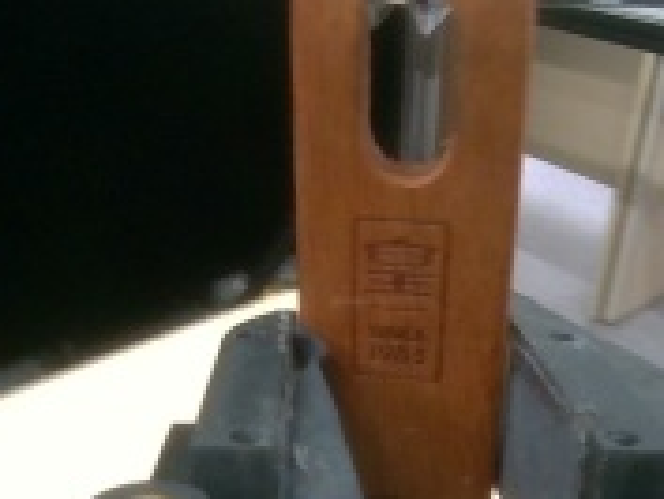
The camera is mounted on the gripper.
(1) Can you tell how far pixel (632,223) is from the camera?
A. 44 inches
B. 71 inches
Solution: B. 71 inches
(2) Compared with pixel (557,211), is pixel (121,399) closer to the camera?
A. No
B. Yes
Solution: B. Yes
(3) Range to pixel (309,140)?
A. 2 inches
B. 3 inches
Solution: B. 3 inches
